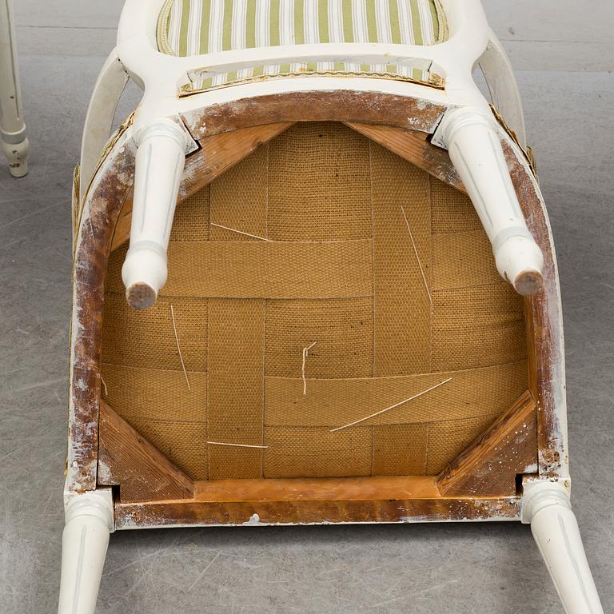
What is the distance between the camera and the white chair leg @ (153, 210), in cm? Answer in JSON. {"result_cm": 170}
